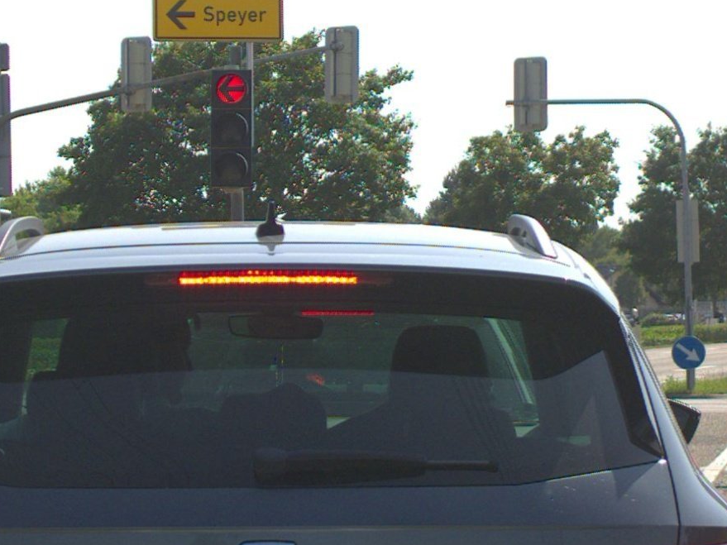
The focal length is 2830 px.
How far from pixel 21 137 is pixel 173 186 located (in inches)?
795

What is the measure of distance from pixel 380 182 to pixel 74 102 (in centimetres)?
1744

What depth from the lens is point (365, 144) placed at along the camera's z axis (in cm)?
6808

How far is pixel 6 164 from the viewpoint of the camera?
52305 mm

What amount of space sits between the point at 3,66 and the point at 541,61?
393 inches

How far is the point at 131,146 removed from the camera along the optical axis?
225ft

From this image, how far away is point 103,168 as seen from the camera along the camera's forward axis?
2762 inches

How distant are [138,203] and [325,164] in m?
6.17

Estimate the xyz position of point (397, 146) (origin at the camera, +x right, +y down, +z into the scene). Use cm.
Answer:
(82, -300, 6833)

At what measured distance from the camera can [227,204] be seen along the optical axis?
67.4 m

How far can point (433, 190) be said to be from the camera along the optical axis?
7076 cm

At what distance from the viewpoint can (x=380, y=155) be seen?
224 feet

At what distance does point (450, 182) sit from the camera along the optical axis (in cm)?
7099

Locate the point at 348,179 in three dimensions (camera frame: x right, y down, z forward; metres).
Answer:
(-0.37, -2.26, 68.94)

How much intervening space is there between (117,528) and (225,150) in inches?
2508

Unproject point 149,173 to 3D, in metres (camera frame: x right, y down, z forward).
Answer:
(-5.29, -2.44, 69.99)

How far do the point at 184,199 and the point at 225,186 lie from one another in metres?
1.12

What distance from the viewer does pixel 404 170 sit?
224ft
